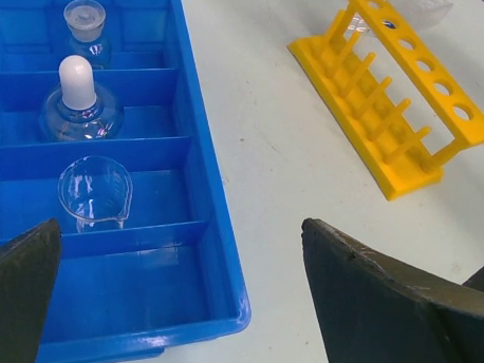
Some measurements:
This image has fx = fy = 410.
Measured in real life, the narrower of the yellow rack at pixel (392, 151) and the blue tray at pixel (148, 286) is the yellow rack.
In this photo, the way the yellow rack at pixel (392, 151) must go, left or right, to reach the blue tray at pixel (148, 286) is left.
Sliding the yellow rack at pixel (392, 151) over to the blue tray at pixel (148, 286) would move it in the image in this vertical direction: down.
